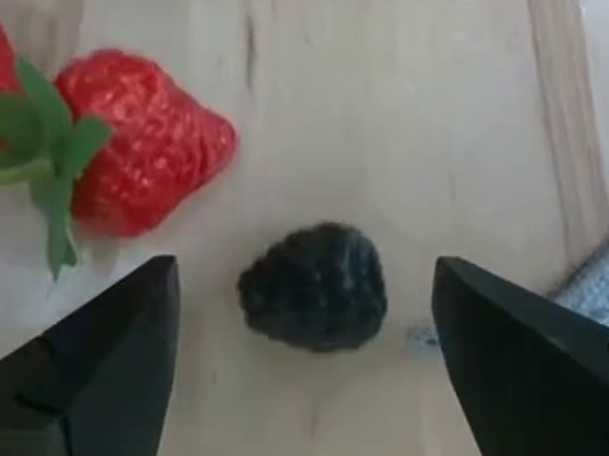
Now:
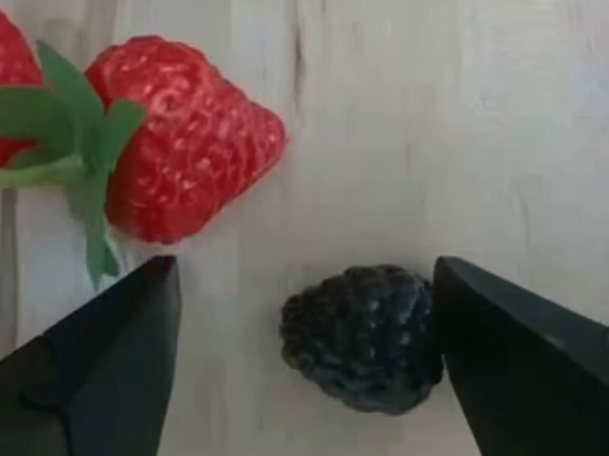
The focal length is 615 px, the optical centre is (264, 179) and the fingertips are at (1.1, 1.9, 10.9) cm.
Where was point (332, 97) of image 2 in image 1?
[282, 83]
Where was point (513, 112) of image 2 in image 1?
[443, 99]
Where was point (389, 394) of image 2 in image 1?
[341, 332]
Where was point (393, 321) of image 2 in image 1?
[335, 269]
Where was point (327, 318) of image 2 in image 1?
[277, 279]
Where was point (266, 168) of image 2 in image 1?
[219, 168]
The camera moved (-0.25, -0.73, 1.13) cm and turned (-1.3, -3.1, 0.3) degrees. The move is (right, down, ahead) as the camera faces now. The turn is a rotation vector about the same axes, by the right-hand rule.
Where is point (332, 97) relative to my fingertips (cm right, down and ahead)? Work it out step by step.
Match in image 1: (282, 83)
Lens distortion: small
Corrected for the turn = (282, 83) rotated by (1.3, 3.1, -0.3) degrees = (315, 68)
Disparity in y = 68 - 97 = -29 px
Pixels from centre = 68 - 179 = -111 px
Depth = (focal length * move down - pixels from centre * move ahead) / disparity = (615 * (-0.73) - (-111) * 1.13) / (-29) = (-448.95 - (-125.43)) / (-29) = -323.52 / (-29) = 11.2 cm
Right of the camera = (x - centre x) * depth / focal length = (332 - 264) * 11.2 / 615 = 1.2 cm
Down from the camera = (y - centre y) * depth / focal length = (97 - 179) * 11.2 / 615 = -1.5 cm
From the fingertips = (right, down, depth) - fingertips = (1.2, -1.5, 11.2) - (1.1, 1.9, 10.9) = (0.1, -3.4, 0.3) cm
Between the fingers? no
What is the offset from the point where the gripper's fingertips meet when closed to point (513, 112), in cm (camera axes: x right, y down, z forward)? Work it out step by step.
Match in image 1: (443, 99)
Lens distortion: small
Corrected for the turn = (443, 99) rotated by (1.3, 3.1, -0.3) degrees = (480, 82)
Disparity in x = 480 - 513 = -33 px
Pixels from centre = 480 - 264 = 216 px
Depth = (focal length * move right - pixels from centre * move ahead) / disparity = (615 * (-0.25) - 216 * 1.13) / (-33) = (-153.75 - 244.08) / (-33) = -397.83 / (-33) = 12.1 cm
Right of the camera = (x - centre x) * depth / focal length = (513 - 264) * 12.1 / 615 = 4.9 cm
Down from the camera = (y - centre y) * depth / focal length = (112 - 179) * 12.1 / 615 = -1.3 cm
From the fingertips = (right, down, depth) - fingertips = (4.9, -1.3, 12.1) - (1.1, 1.9, 10.9) = (3.8, -3.2, 1.2) cm
Between the fingers? no
